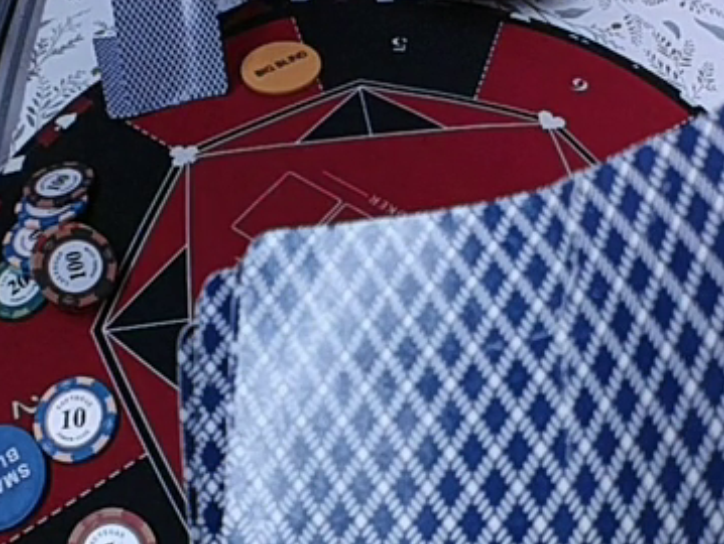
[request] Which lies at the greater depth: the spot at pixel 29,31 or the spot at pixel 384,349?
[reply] The spot at pixel 29,31
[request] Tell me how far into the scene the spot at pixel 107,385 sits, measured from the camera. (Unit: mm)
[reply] 287mm
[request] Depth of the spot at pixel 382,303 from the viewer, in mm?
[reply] 62mm
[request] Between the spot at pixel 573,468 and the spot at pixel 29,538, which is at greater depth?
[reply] The spot at pixel 29,538
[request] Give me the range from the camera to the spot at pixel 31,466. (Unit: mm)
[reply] 262mm
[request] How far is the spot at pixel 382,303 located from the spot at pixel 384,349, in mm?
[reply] 4mm
